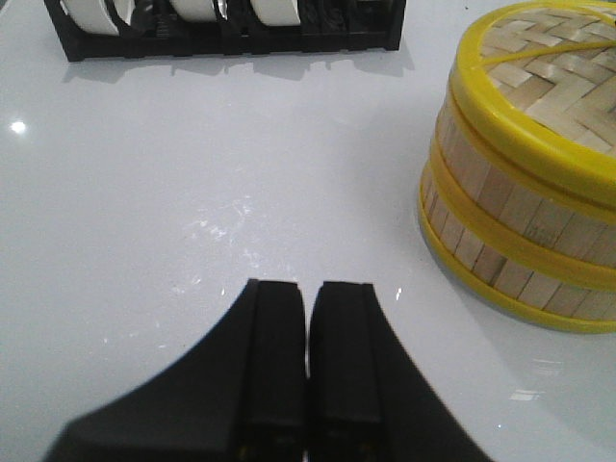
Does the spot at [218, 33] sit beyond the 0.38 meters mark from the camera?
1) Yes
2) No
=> 1
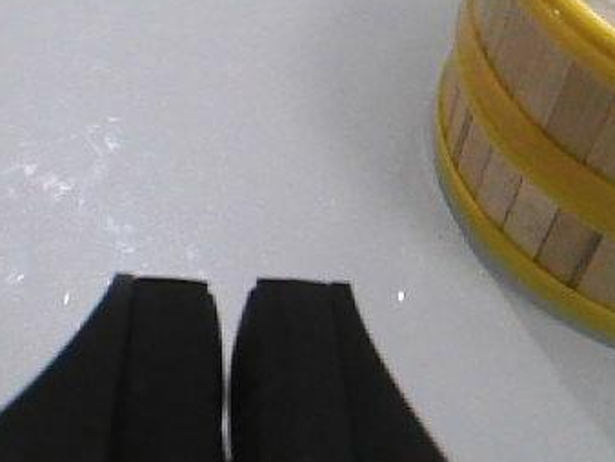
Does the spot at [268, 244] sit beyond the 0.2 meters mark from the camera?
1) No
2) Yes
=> 2
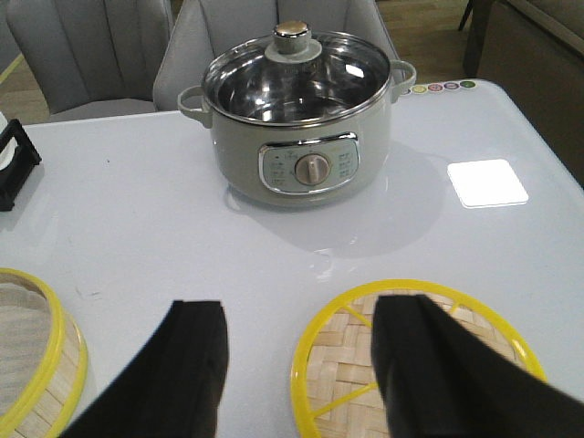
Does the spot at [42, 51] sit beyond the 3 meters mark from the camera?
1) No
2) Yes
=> 1
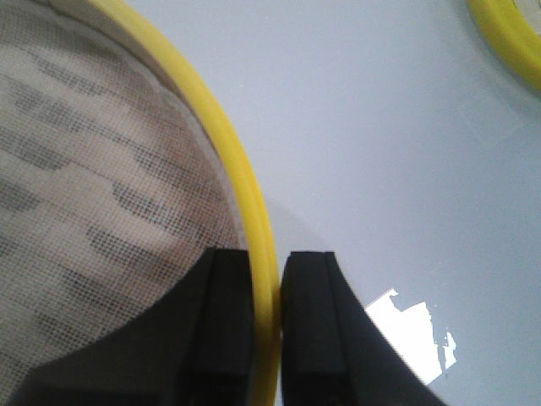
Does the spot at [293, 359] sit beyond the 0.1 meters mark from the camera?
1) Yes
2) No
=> 2
